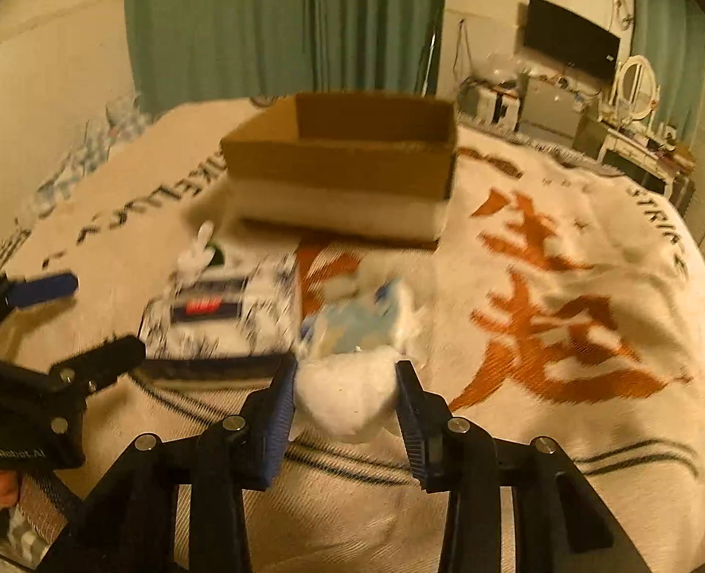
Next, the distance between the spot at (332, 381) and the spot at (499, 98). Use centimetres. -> approx. 182.8 centimetres
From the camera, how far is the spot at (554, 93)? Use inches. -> approx. 46.6 inches
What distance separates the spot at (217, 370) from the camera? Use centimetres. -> approx. 17.2 centimetres
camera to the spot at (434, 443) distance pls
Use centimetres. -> approx. 6.9 centimetres
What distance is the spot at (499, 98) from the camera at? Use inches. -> approx. 51.6 inches
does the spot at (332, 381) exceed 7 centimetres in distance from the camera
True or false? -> true
